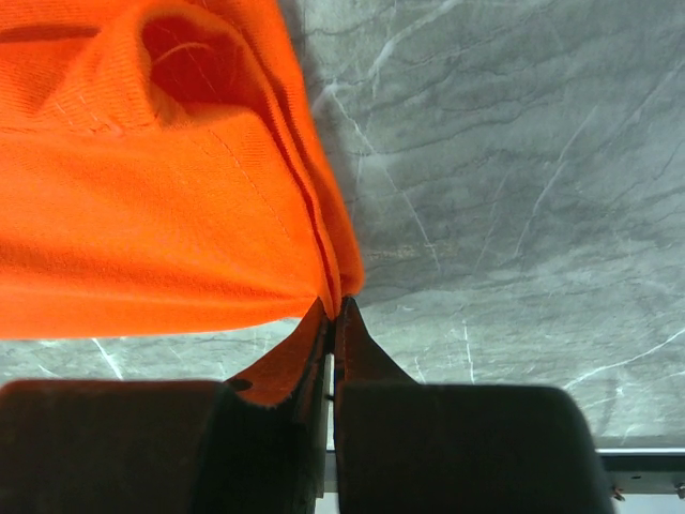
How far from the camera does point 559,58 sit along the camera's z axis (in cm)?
8.2

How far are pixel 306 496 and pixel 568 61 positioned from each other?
9.7cm

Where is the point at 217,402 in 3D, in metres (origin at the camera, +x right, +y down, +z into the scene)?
(-0.011, 0.012, 0.034)

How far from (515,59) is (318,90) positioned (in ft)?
0.13

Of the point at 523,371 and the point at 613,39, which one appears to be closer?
the point at 613,39

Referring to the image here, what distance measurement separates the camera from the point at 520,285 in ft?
0.46

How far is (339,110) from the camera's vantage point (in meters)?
0.09

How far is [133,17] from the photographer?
75mm

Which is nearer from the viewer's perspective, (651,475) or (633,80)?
(633,80)

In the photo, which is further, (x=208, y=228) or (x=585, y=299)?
(x=585, y=299)

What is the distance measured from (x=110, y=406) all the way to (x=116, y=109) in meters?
0.07

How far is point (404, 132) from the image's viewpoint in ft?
0.32

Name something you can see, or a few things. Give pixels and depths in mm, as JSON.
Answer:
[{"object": "orange t-shirt", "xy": [150, 203], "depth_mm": 112}]

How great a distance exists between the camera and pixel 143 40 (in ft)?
0.26

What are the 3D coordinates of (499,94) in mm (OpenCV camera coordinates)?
(31, -34, 88)

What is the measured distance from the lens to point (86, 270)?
135mm

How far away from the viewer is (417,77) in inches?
3.39

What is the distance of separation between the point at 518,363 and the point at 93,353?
19.3 centimetres
